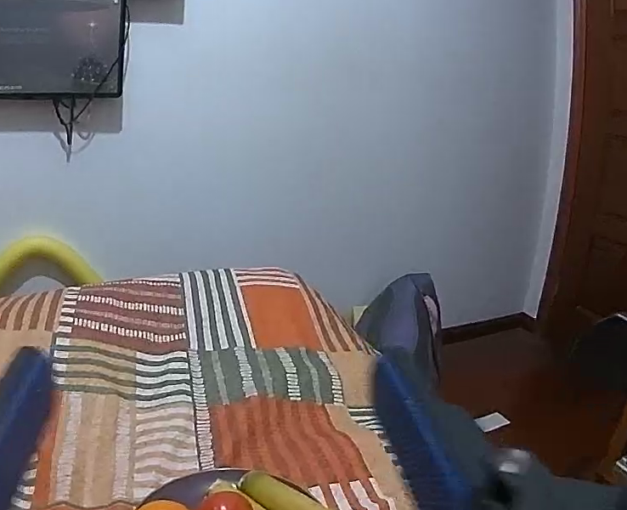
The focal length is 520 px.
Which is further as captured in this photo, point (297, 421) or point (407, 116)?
point (407, 116)

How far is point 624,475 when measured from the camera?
1.25 metres

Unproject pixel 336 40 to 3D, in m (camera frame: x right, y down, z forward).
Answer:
(0.094, -0.689, 1.596)

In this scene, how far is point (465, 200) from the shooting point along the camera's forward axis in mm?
2047

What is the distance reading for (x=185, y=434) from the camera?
0.59 metres

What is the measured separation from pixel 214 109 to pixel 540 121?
4.886ft

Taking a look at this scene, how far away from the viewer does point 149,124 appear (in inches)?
55.83

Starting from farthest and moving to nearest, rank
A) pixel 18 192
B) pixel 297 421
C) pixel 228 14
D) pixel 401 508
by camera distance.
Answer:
pixel 228 14, pixel 18 192, pixel 297 421, pixel 401 508

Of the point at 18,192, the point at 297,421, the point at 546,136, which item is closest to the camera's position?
the point at 297,421

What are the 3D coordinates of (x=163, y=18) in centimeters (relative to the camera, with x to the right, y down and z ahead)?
(-41.1, -67.8, 133.9)

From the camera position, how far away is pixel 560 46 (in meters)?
2.07

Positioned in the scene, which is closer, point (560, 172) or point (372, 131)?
point (372, 131)

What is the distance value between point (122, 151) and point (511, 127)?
1561 mm

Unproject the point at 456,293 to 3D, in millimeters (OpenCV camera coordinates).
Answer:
(620, 169, 2191)

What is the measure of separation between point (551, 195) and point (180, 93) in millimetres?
1716

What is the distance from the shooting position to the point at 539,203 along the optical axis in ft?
7.51

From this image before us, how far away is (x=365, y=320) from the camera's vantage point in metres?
1.81

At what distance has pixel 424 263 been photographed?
2.04 metres

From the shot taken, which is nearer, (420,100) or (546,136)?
(420,100)

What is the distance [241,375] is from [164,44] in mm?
1053

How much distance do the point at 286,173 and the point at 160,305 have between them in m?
0.91

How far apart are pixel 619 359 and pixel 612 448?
1546 millimetres

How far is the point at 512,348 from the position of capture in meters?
2.27
